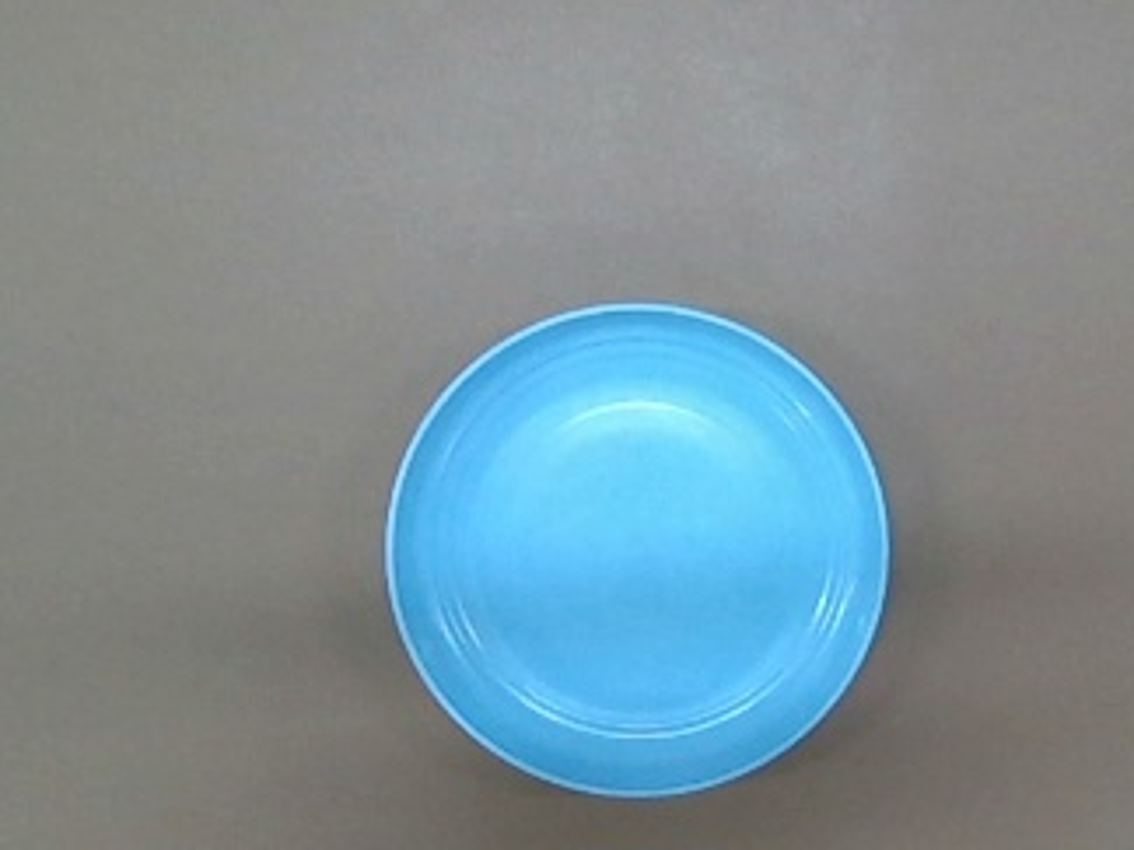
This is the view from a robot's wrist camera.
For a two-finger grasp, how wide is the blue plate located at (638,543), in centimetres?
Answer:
19.7 centimetres
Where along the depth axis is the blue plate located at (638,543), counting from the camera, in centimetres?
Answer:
55.4 centimetres
